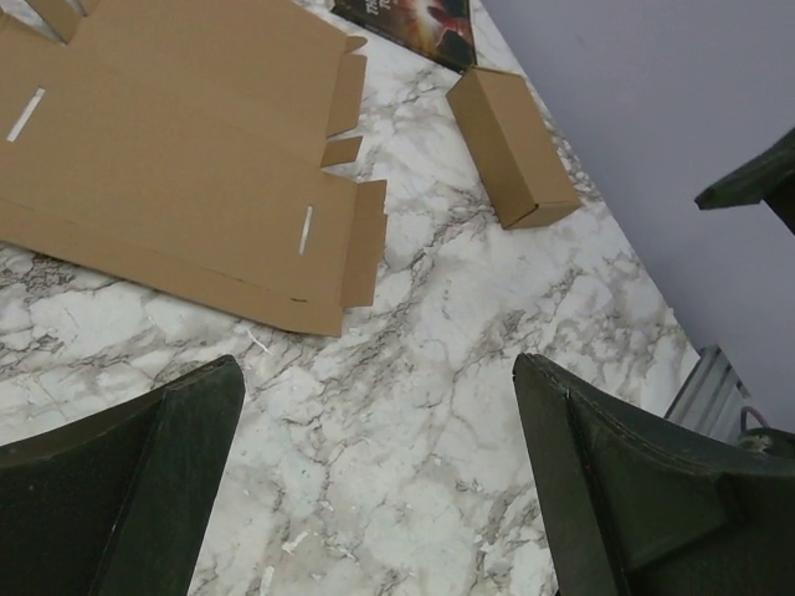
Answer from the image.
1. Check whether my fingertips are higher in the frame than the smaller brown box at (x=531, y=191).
no
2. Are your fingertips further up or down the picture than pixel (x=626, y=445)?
up
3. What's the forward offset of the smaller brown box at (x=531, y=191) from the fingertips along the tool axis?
0.337 m
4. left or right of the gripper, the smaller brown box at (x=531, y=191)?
right
